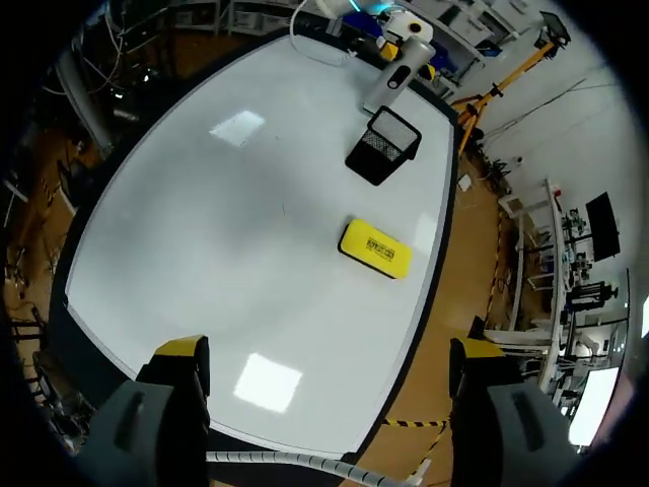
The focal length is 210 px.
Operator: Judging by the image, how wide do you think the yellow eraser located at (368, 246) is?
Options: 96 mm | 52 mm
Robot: 52 mm
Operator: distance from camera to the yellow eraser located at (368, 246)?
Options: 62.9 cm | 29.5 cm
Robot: 29.5 cm
